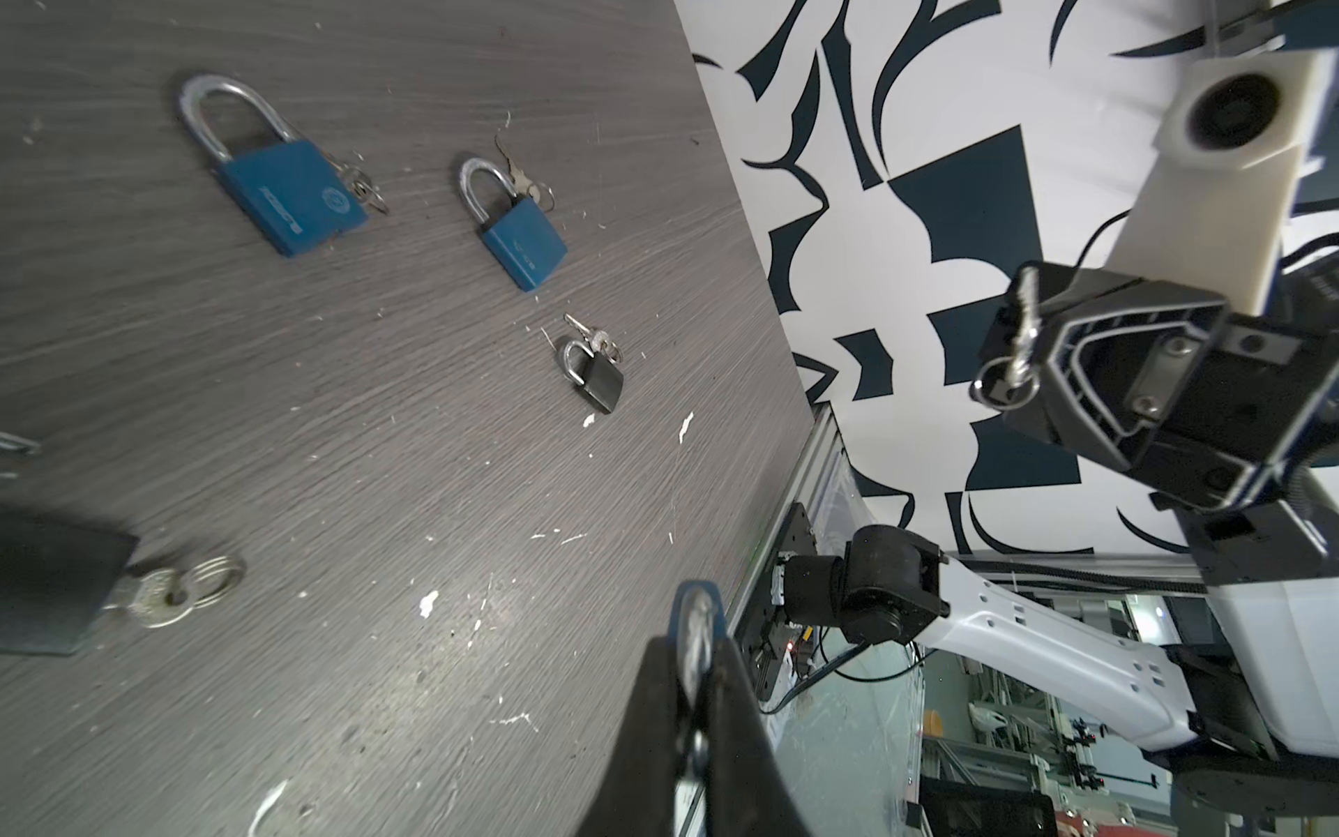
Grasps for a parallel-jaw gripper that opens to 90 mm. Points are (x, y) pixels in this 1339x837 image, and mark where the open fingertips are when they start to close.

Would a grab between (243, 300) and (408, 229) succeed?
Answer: No

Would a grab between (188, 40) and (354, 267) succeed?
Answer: Yes

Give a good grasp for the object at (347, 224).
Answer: [[185, 188], [331, 148]]

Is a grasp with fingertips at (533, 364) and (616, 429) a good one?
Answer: No

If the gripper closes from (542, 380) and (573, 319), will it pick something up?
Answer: No

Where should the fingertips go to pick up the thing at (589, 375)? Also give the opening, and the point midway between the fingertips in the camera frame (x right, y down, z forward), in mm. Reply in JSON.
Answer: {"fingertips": [[572, 407], [598, 345]], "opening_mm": 52, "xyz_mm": [-68, -16, 320]}

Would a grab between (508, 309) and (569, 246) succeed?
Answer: Yes

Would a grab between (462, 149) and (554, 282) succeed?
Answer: Yes

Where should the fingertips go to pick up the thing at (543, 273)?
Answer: [[451, 250], [553, 209]]

